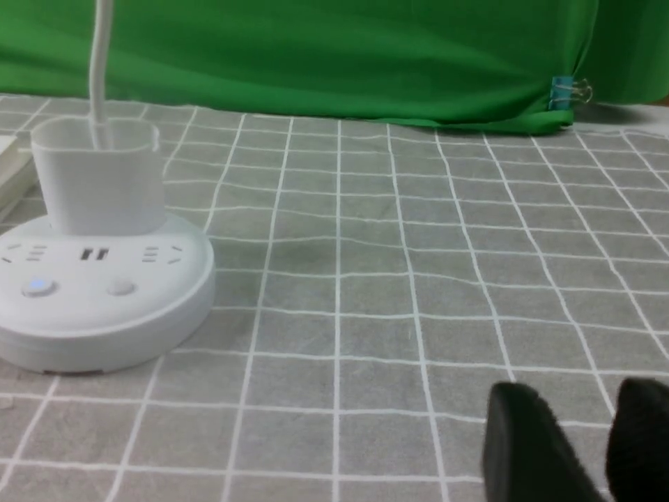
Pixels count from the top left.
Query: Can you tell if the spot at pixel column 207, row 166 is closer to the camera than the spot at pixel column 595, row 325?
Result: No
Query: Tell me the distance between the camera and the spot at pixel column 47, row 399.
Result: Approximately 31.5 centimeters
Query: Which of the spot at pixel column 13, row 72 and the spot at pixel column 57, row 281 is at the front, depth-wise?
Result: The spot at pixel column 57, row 281
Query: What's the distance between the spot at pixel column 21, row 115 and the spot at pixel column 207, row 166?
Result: Approximately 22.5 centimeters
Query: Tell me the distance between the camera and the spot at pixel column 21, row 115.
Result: Approximately 62.8 centimeters
